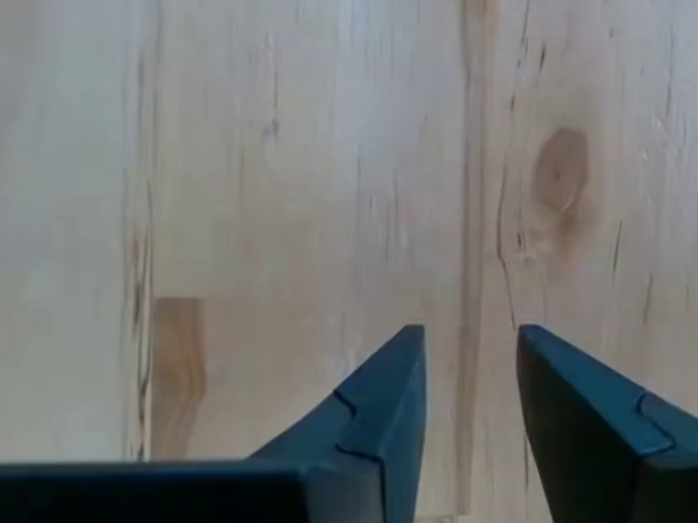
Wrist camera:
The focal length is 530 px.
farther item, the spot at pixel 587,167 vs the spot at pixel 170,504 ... the spot at pixel 587,167
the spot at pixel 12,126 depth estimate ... 0.14m
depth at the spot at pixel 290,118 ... 0.15m
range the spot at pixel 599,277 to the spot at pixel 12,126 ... 0.16m
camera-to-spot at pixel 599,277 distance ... 0.15m
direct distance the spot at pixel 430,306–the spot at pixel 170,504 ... 0.12m
